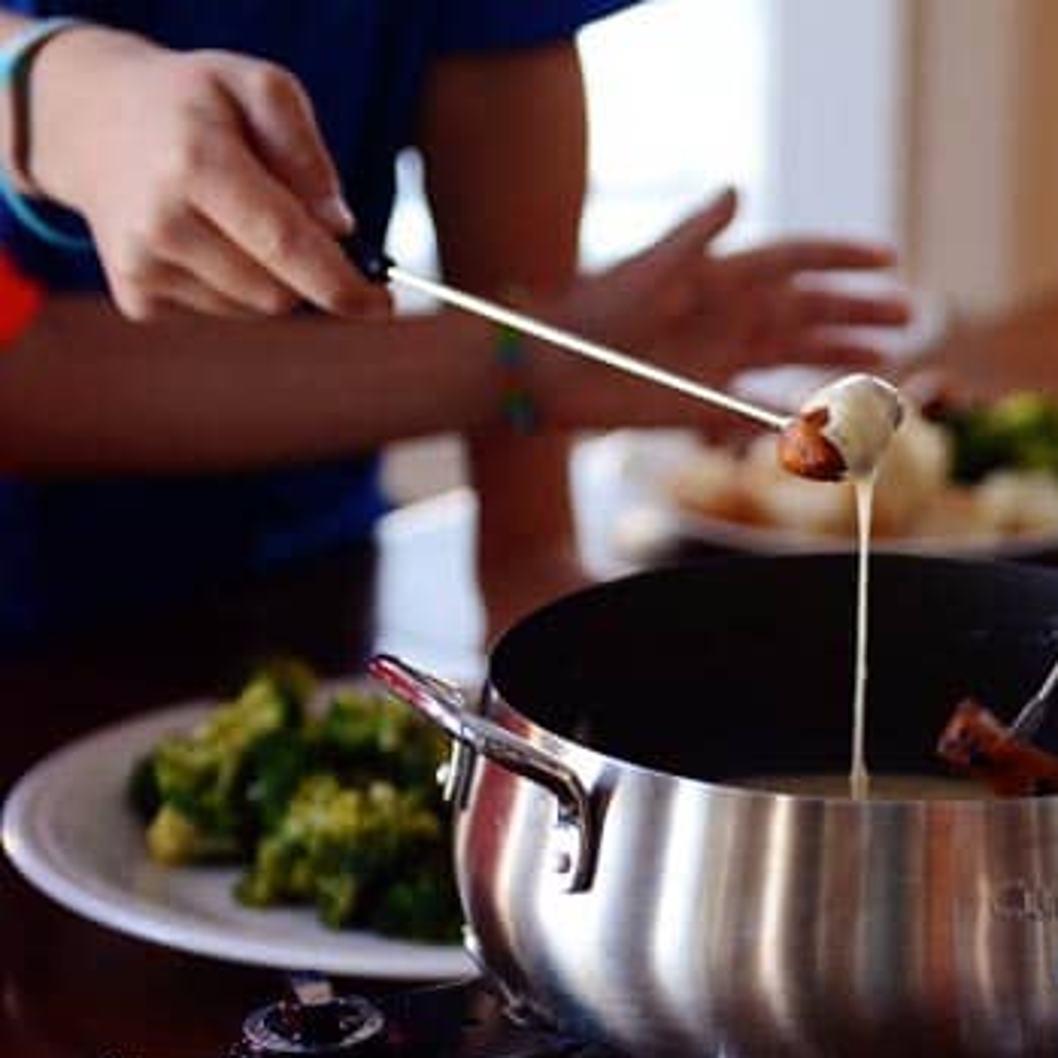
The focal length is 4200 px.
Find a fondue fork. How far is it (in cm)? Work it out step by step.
Pixel: (553, 334)
Opposite edges: (344, 250), (786, 425)
Size in pixels = sqrt((786 - 344)^2 + (425 - 250)^2) = 475 px
True size: about 14.3 cm
Distance = focal length * true size / size in pixels = 4200 * 14.3 / 475 = 126.4 cm
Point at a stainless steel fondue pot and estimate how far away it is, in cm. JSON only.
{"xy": [865, 886], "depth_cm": 104.6}
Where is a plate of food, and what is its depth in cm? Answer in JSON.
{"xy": [917, 483], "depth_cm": 172.9}
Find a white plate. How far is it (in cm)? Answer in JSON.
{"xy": [656, 516], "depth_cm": 174.1}
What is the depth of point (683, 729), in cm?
124.4
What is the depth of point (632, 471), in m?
1.782
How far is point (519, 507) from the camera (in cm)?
172.4
